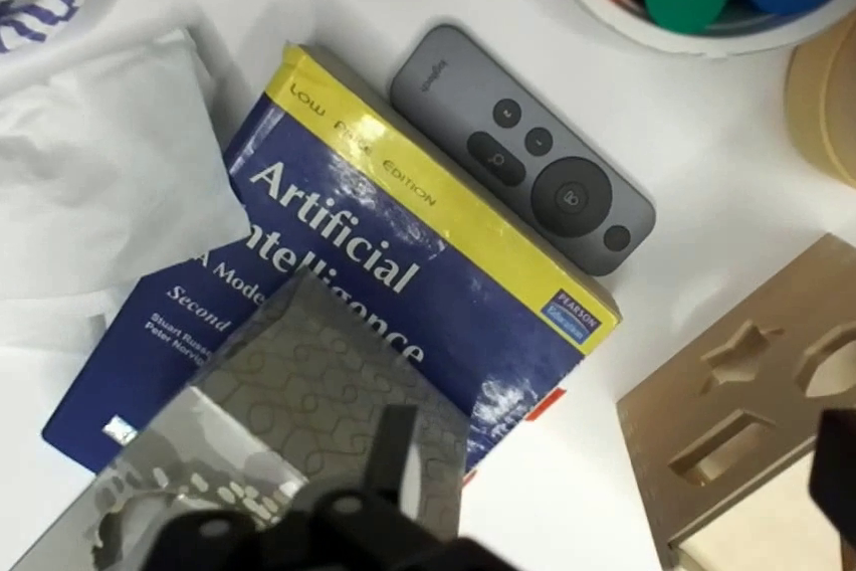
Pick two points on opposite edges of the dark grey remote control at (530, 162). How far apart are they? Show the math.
Real span ≈ 14.1 cm
Edge pixels: (410, 53), (631, 253)
Span in pixels = √((631 - 410)² + (253 - 53)²) = 298 px
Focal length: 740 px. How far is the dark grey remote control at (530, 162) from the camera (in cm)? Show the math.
Distance = focal length · real span / span in pixels = 740 · 14.1 / 298 = 35.0 cm
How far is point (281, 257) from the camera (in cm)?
33.5
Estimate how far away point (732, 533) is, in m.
0.273
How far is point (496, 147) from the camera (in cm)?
34.7
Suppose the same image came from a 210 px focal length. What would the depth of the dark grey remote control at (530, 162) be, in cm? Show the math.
Distance = focal length · real span / span in pixels = 210 · 14.1 / 298 = 9.9 cm
